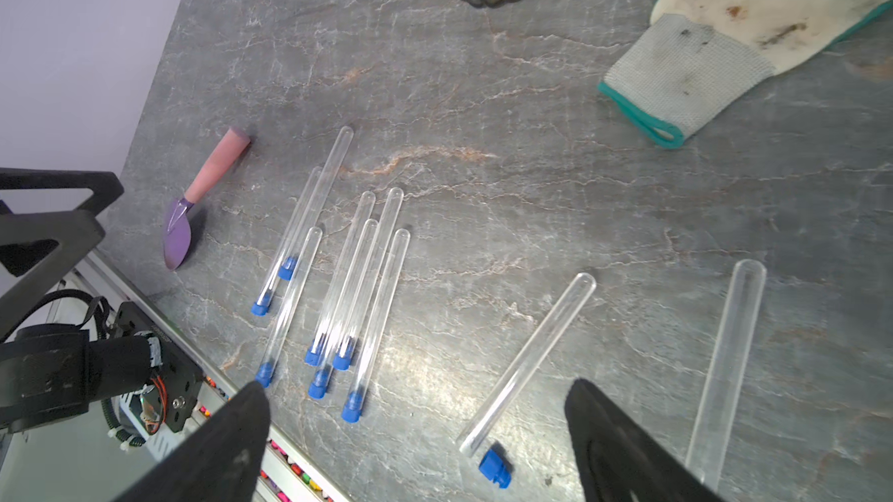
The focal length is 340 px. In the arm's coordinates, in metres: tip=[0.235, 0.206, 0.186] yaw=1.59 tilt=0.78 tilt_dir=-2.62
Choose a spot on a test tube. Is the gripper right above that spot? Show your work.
Test tube: pixel (544, 337)
Going straight down, the gripper lands at: (518, 332)
Error right in the picture ~ 0.018 m
Error up in the picture ~ -0.003 m
Picture right, in the arm's axes = (cos(yaw), sin(yaw)) = (cos(1.59), sin(1.59)) = (-0.019, 1.000)
Picture up, in the arm's axes = (-sin(yaw), cos(yaw)) = (-1.000, -0.019)
Move = error right * picture right + error up * picture up = 0.018 * (-0.019, 1.000) + (-0.003) * (-1.000, -0.019) = (0.003, 0.018) m
Goal = tip + move = (0.235, 0.206) + (0.003, 0.018) = (0.238, 0.224) m
Length of the move = sqrt(0.003**2 + 0.018**2) = 0.018 m
Lined up (within 0.02 m)? 0.018 < 0.02, so yes
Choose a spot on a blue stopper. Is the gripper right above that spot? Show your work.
Blue stopper: pixel (494, 471)
Going straight down, the gripper lands at: (518, 332)
Error right in the picture ~ -0.019 m
Error up in the picture ~ -0.087 m
Picture right, in the arm's axes = (cos(yaw), sin(yaw)) = (cos(1.59), sin(1.59)) = (-0.019, 1.000)
Picture up, in the arm's axes = (-sin(yaw), cos(yaw)) = (-1.000, -0.019)
Move = error right * picture right + error up * picture up = -0.019 * (-0.019, 1.000) + (-0.087) * (-1.000, -0.019) = (0.087, -0.017) m
Goal = tip + move = (0.235, 0.206) + (0.087, -0.017) = (0.322, 0.189) m
Length of the move = sqrt(0.087**2 + (-0.017)**2) = 0.089 m
Lined up (within 0.02 m)? 0.089 >= 0.02, so no
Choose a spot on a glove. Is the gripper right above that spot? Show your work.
Glove: pixel (754, 6)
Going straight down, the gripper lands at: (518, 332)
Error right in the picture ~ 0.155 m
Error up in the picture ~ 0.191 m
Picture right, in the arm's axes = (cos(yaw), sin(yaw)) = (cos(1.59), sin(1.59)) = (-0.019, 1.000)
Picture up, in the arm's axes = (-sin(yaw), cos(yaw)) = (-1.000, -0.019)
Move = error right * picture right + error up * picture up = 0.155 * (-0.019, 1.000) + 0.191 * (-1.000, -0.019) = (-0.194, 0.151) m
Goal = tip + move = (0.235, 0.206) + (-0.194, 0.151) = (0.041, 0.357) m
Length of the move = sqrt((-0.194)**2 + 0.151**2) = 0.246 m
Lined up (within 0.02 m)? 0.246 >= 0.02, so no
